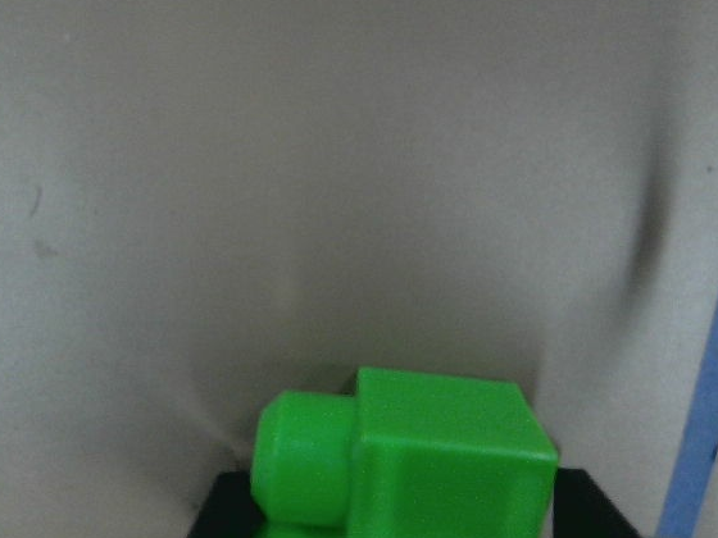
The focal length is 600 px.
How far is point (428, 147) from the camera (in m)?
0.129
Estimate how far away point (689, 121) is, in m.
0.129
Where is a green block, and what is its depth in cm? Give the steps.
Pixel: (427, 470)
Edge pixels: (253, 477), (553, 477)
Size in pixels = 553 - 253 = 300 px
True size ≈ 6.0 cm
Distance = focal length · true size / size in pixels = 600 · 6.0 / 300 = 12.0 cm
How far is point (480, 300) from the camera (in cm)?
14.0
